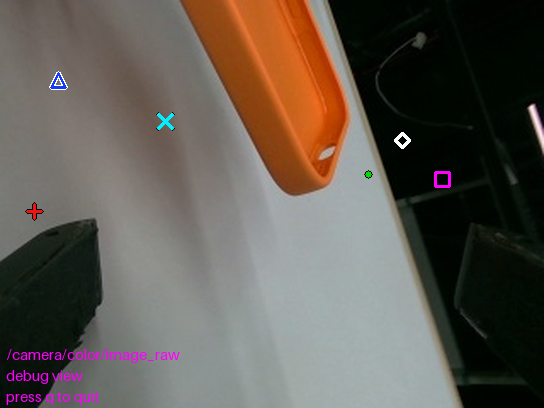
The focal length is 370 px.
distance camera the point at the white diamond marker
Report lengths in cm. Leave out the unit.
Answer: 156
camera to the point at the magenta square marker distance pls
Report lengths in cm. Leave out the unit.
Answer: 154
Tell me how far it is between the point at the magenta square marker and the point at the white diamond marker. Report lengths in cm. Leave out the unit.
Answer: 22
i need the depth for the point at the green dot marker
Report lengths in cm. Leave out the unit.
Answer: 37
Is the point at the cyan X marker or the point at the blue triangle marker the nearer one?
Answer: point at the blue triangle marker
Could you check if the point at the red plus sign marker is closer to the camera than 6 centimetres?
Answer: no
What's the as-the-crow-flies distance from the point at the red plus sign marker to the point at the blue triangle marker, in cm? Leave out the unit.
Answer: 5
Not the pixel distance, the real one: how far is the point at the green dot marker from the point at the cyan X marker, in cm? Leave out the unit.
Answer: 25
